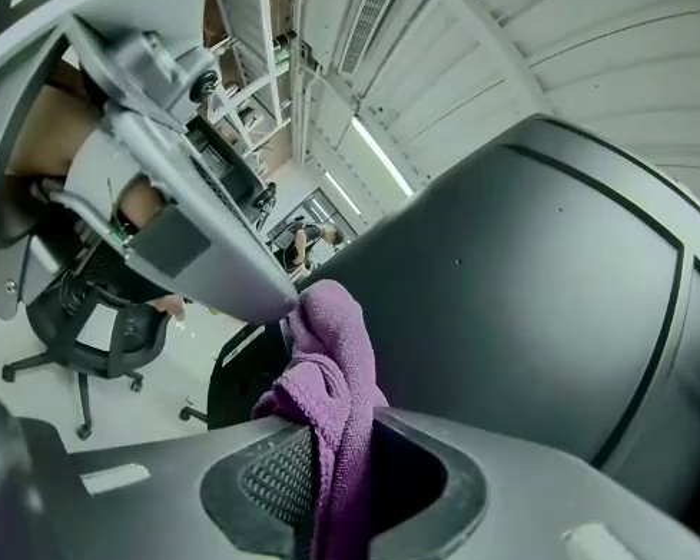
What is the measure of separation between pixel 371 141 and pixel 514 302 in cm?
269.6

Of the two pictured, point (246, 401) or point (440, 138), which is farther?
point (440, 138)

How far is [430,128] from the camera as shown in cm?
192.6

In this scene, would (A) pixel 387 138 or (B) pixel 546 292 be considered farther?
(A) pixel 387 138

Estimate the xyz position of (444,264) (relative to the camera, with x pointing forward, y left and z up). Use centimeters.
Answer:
(16.9, -7.7, 1.3)

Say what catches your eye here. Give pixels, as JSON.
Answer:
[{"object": "purple cloth", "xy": [335, 385]}]

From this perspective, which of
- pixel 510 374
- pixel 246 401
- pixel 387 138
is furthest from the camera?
pixel 387 138

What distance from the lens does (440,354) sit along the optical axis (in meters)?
0.13

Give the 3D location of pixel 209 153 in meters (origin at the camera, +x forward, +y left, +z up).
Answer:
(0.356, 0.276, 0.254)

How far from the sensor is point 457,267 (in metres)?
0.16

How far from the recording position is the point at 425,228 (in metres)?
0.20

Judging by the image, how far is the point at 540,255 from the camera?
140 mm

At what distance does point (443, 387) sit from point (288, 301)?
0.11 m

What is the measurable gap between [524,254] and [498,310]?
2.19 inches

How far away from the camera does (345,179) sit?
4042 millimetres

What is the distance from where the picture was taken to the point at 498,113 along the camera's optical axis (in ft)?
4.07

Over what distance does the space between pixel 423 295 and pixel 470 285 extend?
37mm

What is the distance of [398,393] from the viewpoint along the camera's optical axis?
13.2cm
